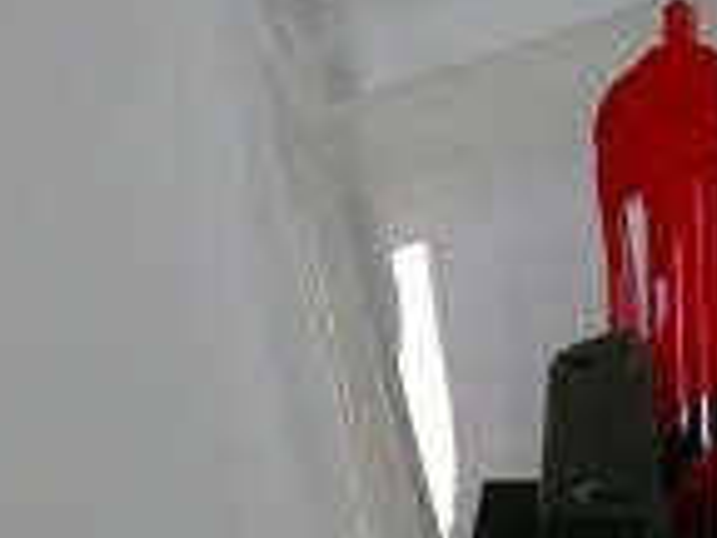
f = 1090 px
The spot at 151,475: how much farther than the spot at 609,112 in cm?
4.8 cm
The spot at 435,156: how much farther than the spot at 659,206 in cm?
6.8 cm
The spot at 525,2: how much farther than the spot at 236,530 in cm?
2.6 cm
